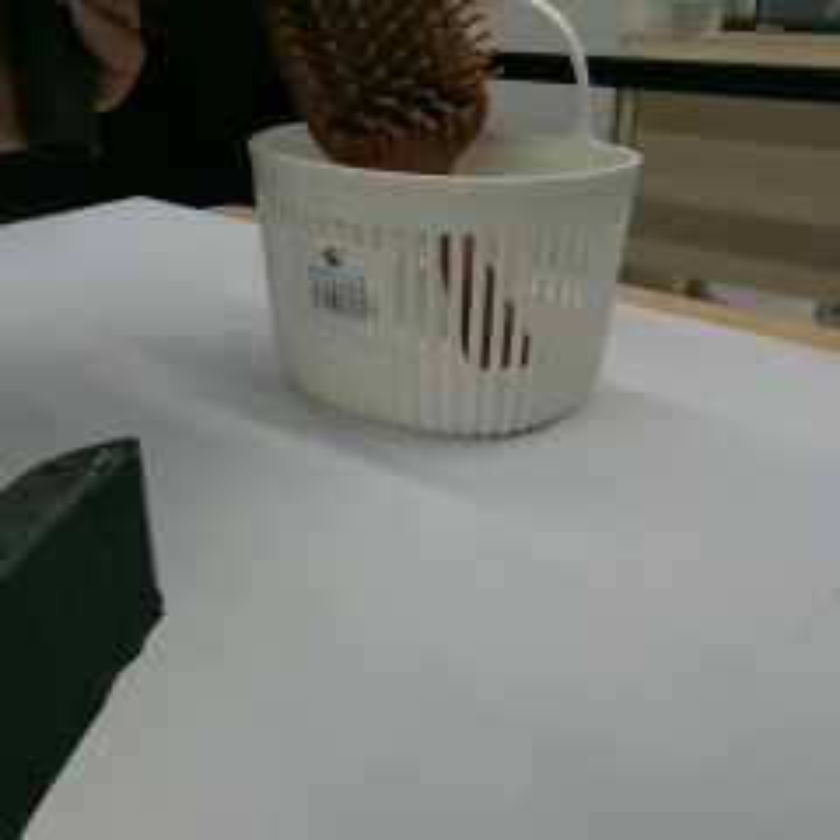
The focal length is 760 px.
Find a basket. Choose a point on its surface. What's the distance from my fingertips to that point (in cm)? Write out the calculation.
Where the fingertips would meet: at (491, 477), depth ≈ 11.2 cm
Basket: at (442, 271), depth ≈ 26.9 cm
Forward = object depth - fingertip depth = 26.9 - 11.2 = 15.7 cm
Right of the fingertips ≈ -0.5 cm
Down from the fingertips ≈ -6.1 cm
Total distance = sqrt(forward^2 + right^2 + down^2) = sqrt(15.7^2 + (-0.5)^2 + (-6.1)^2) = 16.9 cm
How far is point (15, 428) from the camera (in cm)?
30.4
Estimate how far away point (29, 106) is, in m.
0.243
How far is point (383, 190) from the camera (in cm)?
25.4
